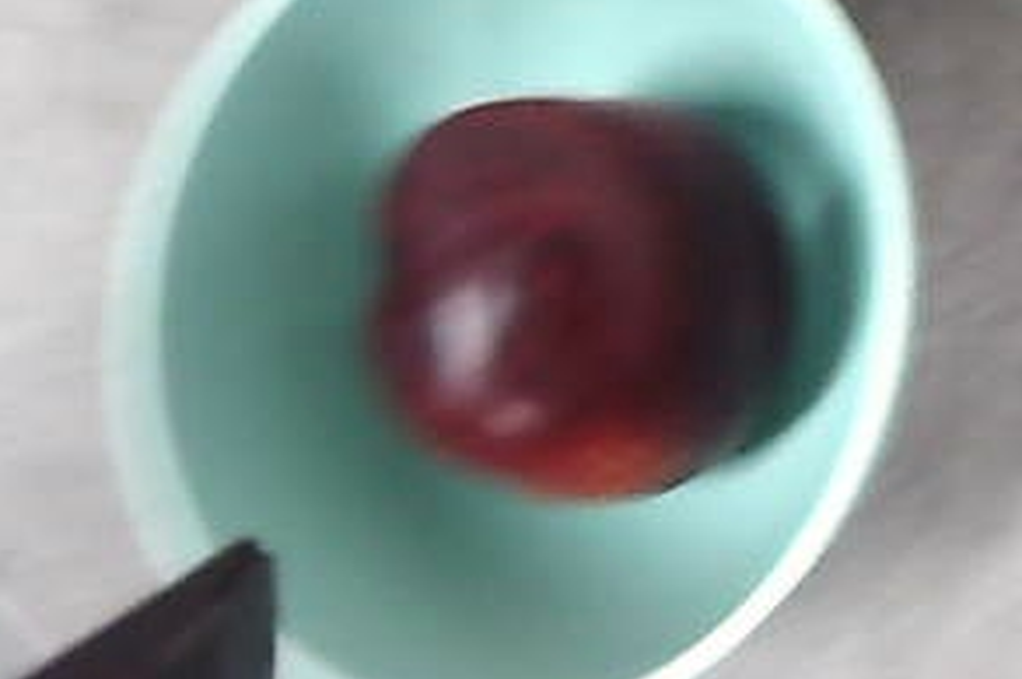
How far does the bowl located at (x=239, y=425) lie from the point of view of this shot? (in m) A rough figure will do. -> About 0.26 m
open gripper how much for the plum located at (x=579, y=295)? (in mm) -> About 63 mm
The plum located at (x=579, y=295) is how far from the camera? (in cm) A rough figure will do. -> About 21 cm
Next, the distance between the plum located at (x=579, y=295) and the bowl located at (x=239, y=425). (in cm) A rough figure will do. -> About 8 cm
